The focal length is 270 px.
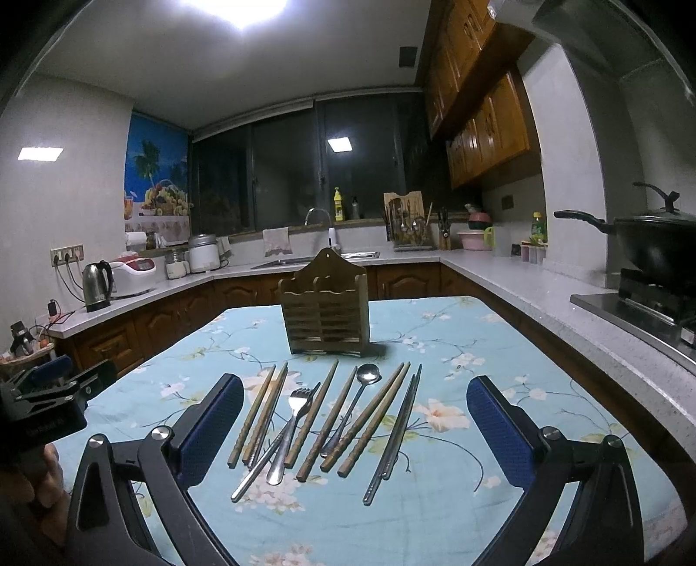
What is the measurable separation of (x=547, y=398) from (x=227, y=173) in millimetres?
2707

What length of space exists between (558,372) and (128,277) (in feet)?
5.39

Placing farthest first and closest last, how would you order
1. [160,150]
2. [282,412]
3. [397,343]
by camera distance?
[160,150] → [397,343] → [282,412]

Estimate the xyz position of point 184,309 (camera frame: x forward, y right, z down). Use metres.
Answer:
(1.319, -0.969, 0.063)

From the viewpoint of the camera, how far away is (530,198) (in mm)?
1194

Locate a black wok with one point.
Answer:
[657,248]

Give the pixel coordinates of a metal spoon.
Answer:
(368, 374)

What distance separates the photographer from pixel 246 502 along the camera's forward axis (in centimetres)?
17.0

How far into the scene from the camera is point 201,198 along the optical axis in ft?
7.21

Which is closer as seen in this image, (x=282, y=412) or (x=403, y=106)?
(x=282, y=412)

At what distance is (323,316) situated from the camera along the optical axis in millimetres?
456

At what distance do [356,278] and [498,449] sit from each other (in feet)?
1.21

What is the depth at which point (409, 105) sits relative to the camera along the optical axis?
182.7 cm

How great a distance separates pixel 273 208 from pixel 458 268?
5.693 feet

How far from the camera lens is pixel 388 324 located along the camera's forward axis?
59.5 cm

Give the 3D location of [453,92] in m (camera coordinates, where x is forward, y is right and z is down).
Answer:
(1.057, 0.537, -1.112)

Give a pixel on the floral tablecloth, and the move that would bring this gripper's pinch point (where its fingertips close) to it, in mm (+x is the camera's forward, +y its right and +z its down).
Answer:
(435, 514), offset (23, 63, 132)

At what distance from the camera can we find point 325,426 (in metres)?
0.28

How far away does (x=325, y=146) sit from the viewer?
2.01m

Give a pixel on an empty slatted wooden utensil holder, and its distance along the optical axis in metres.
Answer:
(326, 313), 0.453 metres

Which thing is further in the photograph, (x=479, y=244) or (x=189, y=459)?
(x=479, y=244)

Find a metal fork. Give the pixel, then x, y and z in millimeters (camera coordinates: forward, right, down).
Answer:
(292, 418), at (296, -73, 144)
